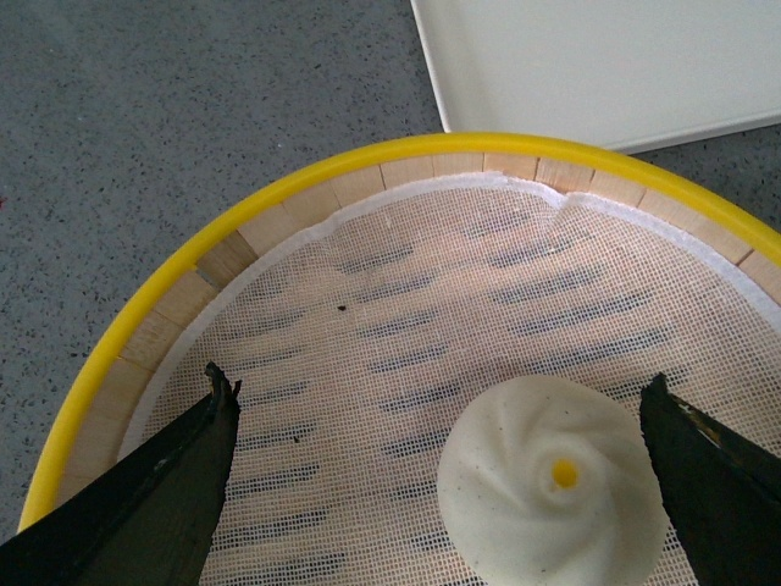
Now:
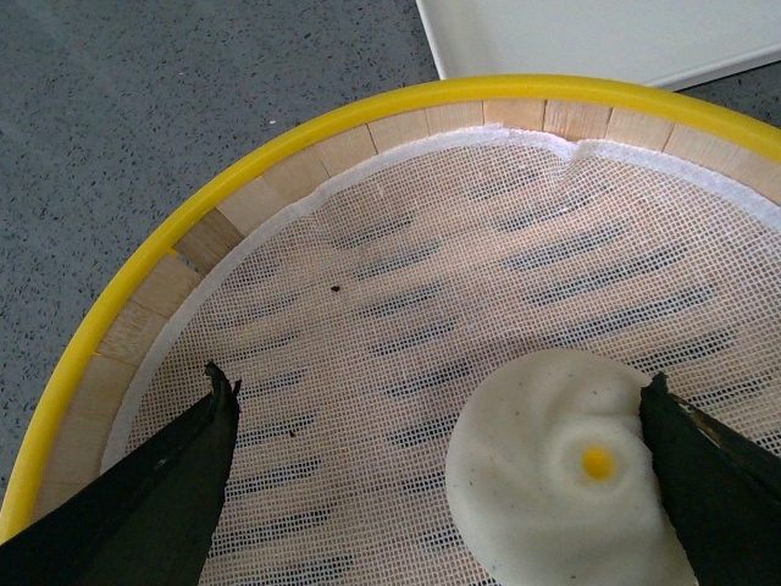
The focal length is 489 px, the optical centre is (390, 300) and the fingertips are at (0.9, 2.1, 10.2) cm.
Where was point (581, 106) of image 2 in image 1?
[569, 165]
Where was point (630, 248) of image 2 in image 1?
[607, 289]
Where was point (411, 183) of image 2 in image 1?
[416, 217]
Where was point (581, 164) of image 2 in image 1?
[568, 212]
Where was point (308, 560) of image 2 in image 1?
[307, 556]
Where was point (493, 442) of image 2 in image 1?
[479, 452]
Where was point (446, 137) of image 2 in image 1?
[450, 179]
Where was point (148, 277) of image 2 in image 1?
[170, 290]
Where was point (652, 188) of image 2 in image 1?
[629, 238]
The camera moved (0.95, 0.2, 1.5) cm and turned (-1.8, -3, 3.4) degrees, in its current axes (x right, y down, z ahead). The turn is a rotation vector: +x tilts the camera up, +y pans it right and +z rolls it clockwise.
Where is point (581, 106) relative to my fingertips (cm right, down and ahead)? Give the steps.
Same point in image 1: (569, 165)
Lens distortion: small
Without the rotation = (569, 165) rotated by (1.8, 3, -3.4) degrees = (591, 134)
Disparity in y = 134 - 106 = 28 px
Pixels from centre = 134 - 300 = -166 px
Depth = (focal length · move down - pixels from centre · move ahead) / disparity = (489 · 0.2 - (-166) · 1.5) / 28 = (97.8 - (-249)) / 28 = 346.8 / 28 = 12.4 cm
Right of the camera = (x - centre x) · depth / focal length = (581 - 390) · 12.4 / 489 = 4.8 cm
Down from the camera = (y - centre y) · depth / focal length = (106 - 300) · 12.4 / 489 = -4.9 cm
From the fingertips = (right, down, depth) - fingertips = (4.8, -4.9, 12.4) - (0.9, 2.1, 10.2) = (3.9, -7.0, 2.2) cm
Would closing now pinch that exact spot? no
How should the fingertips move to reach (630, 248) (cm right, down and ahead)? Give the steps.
Same point in image 1: (607, 289)
Lens distortion: small
Without the rotation = (607, 289) rotated by (1.8, 3, -3.4) degrees = (637, 259)
Disparity in y = 259 - 248 = 11 px
Pixels from centre = 259 - 300 = -41 px
Depth = (focal length · move down - pixels from centre · move ahead) / disparity = (489 · 0.2 - (-41) · 1.5) / 11 = (97.8 - (-61.5)) / 11 = 159.3 / 11 = 14.5 cm
Right of the camera = (x - centre x) · depth / focal length = (630 - 390) · 14.5 / 489 = 7.1 cm
Down from the camera = (y - centre y) · depth / focal length = (248 - 300) · 14.5 / 489 = -1.5 cm
From the fingertips = (right, down, depth) - fingertips = (7.1, -1.5, 14.5) - (0.9, 2.1, 10.2) = (6.2, -3.6, 4.3) cm
Would closing now pinch that exact spot? no
